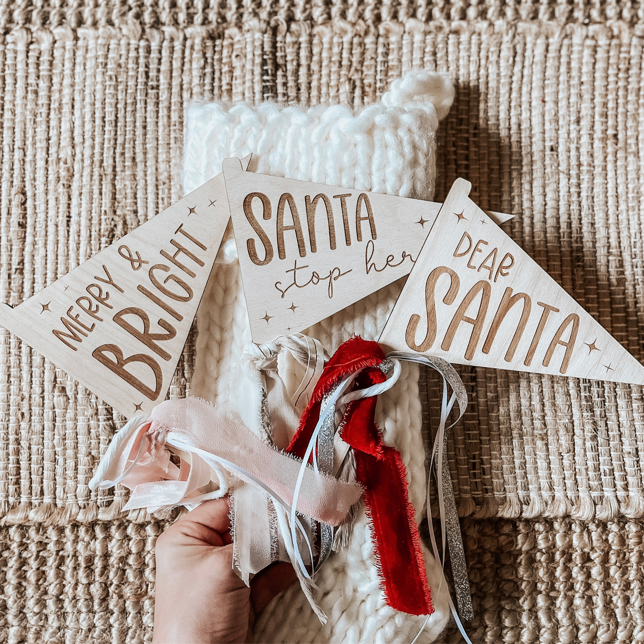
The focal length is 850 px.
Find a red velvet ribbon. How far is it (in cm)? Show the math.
Position in the image: (375, 477)
Edges: (339, 347), (418, 614)
Apparent size = sqrt((418 - 339)**2 + (614 - 347)**2) = 278 px
Actual size ~ 17.8 cm
Depth = focal length * actual size / apparent size = 850 * 17.8 / 278 = 54.4 cm
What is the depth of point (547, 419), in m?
0.62
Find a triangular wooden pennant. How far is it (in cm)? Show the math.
Position in the image: (318, 245)
Edges: (239, 257), (509, 216)
Apparent size = sqrt((509 - 239)**2 + (257 - 216)**2) = 273 px
Actual size ~ 18.4 cm
Depth = focal length * actual size / apparent size = 850 * 18.4 / 273 = 57.3 cm
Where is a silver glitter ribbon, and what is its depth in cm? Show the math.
Position in the image: (445, 482)
Edges: (433, 357), (462, 618)
Apparent size = sqrt((462 - 433)**2 + (618 - 357)**2) = 263 px
Actual size ~ 17.7 cm
Depth = focal length * actual size / apparent size = 850 * 17.7 / 263 = 57.2 cm
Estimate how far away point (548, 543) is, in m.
0.61
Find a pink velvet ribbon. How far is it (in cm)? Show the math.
Position in the image: (209, 463)
Edges: (111, 444), (360, 491)
Apparent size = sqrt((360 - 111)**2 + (491 - 444)**2) = 253 px
Actual size ~ 16.1 cm
Depth = focal length * actual size / apparent size = 850 * 16.1 / 253 = 54.1 cm
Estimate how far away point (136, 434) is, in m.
0.54
